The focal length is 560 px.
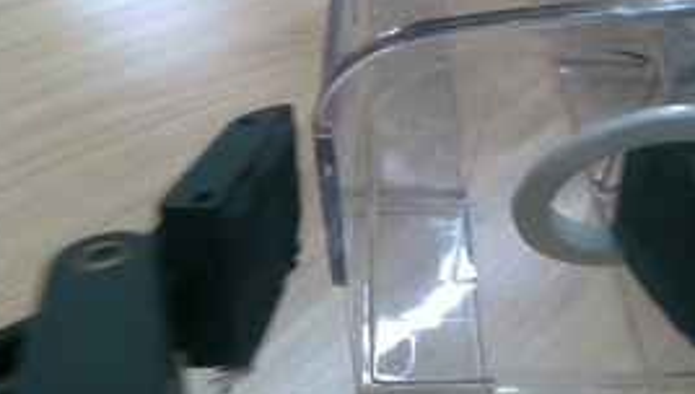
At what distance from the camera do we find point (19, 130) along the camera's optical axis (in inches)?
9.98

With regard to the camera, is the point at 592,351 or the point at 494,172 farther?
the point at 494,172

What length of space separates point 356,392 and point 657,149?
0.130 metres

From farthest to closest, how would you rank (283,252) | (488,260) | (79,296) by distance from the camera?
(488,260) > (283,252) > (79,296)

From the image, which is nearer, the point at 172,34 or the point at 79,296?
the point at 79,296

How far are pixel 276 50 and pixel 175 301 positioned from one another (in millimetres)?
218

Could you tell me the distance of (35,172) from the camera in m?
0.240

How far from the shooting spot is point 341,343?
19.4 centimetres

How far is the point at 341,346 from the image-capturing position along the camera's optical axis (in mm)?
194

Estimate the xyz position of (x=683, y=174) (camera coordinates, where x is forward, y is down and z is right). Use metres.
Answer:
(0.079, -0.003, 0.051)

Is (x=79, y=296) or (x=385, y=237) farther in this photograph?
(x=385, y=237)

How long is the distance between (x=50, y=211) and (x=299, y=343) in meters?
0.110

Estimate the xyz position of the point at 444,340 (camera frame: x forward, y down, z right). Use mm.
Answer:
(192, 49, 34)

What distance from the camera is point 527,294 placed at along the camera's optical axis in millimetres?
200

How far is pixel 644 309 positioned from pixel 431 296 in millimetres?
77

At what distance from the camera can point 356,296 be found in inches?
8.00

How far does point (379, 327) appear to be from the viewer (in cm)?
19.6

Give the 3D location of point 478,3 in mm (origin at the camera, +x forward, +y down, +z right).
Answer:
(299, -107, 73)

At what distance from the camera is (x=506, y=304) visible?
0.198 m

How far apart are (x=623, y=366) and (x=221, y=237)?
161 mm

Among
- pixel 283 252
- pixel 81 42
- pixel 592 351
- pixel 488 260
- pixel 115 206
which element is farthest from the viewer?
pixel 81 42

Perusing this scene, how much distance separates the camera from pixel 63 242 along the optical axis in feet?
0.725
